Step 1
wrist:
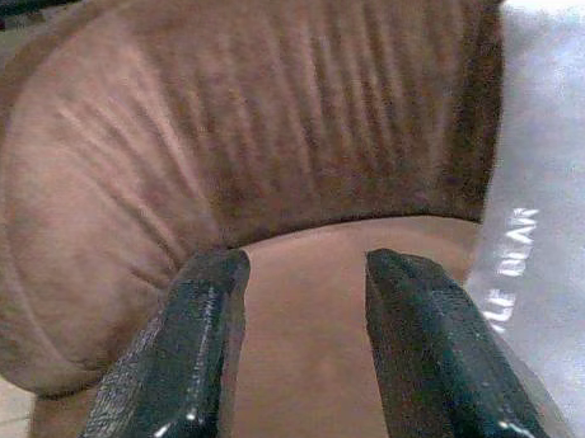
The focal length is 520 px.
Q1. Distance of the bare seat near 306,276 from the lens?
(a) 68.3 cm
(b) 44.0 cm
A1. a

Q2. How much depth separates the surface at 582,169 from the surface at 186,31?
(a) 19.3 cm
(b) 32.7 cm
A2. a

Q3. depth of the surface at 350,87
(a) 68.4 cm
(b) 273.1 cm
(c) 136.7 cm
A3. a

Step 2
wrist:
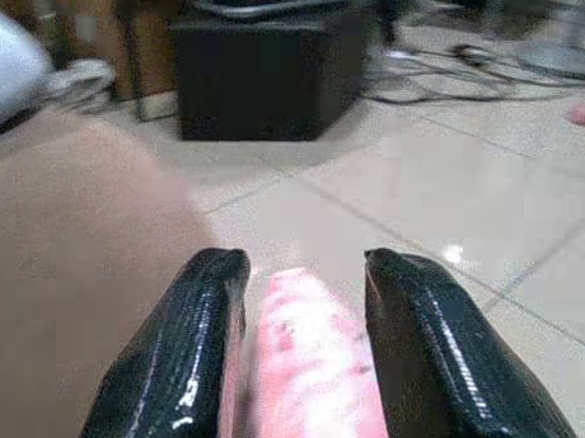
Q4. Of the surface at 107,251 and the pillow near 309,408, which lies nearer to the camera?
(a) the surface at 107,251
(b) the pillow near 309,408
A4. b

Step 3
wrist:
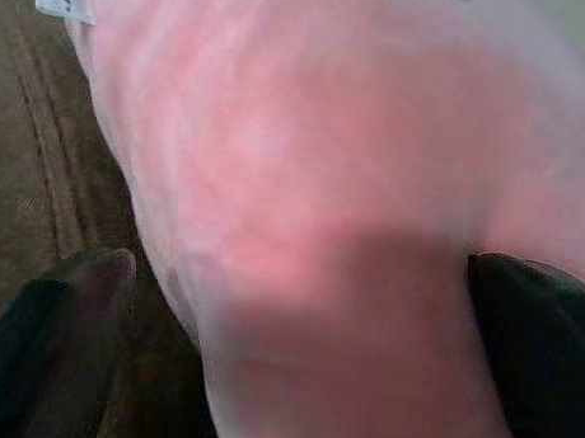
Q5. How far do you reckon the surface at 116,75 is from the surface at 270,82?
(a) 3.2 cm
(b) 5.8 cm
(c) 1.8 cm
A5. b

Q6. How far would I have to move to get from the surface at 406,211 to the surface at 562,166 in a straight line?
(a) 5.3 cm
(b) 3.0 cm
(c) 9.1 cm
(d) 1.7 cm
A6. a

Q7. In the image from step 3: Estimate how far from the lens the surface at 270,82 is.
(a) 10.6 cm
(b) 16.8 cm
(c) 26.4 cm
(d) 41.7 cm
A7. a

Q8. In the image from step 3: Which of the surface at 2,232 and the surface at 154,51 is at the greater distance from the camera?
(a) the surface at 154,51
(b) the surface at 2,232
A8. b

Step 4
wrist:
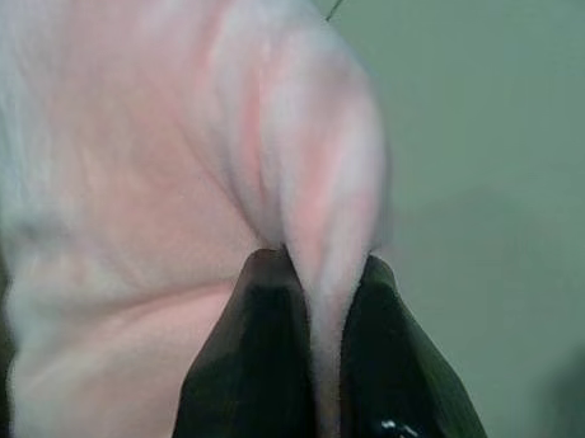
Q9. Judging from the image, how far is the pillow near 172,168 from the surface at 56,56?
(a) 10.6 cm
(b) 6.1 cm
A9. b

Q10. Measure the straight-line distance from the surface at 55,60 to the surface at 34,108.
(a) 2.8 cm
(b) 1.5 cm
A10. b

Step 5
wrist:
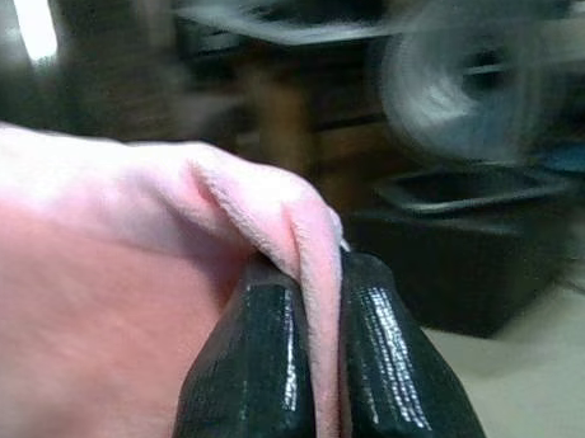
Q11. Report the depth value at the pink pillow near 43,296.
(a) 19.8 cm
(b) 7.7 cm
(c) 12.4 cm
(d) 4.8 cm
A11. c

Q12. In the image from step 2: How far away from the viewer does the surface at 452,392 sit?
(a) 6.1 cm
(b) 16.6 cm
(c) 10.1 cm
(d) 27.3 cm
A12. a

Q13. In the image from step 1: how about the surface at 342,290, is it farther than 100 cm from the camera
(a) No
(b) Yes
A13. a

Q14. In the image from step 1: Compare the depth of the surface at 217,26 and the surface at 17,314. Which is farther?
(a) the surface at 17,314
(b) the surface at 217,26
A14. b

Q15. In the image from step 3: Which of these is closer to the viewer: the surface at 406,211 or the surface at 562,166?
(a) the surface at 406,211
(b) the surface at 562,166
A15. a

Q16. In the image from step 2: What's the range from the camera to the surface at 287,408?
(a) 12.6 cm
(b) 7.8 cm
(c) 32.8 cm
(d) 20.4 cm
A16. c

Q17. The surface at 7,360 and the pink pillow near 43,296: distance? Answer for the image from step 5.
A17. 1.9 cm

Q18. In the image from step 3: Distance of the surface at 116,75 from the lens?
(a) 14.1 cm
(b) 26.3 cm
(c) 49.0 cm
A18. a

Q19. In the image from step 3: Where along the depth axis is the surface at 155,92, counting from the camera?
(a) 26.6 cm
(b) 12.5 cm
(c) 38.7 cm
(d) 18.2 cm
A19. b

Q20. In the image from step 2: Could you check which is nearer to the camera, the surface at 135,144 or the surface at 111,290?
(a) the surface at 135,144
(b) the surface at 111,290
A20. b

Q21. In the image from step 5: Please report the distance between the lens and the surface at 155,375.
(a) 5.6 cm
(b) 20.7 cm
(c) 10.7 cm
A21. c

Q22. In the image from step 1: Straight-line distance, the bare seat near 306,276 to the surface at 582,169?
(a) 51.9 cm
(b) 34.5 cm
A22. b

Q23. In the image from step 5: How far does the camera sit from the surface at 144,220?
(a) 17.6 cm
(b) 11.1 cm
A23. b

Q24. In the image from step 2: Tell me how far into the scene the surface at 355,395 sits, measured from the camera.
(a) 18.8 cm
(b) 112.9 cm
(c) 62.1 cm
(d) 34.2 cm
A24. d

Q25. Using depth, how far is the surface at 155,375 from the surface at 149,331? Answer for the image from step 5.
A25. 0.9 cm

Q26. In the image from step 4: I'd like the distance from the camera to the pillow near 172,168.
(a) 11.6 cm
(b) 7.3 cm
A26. a

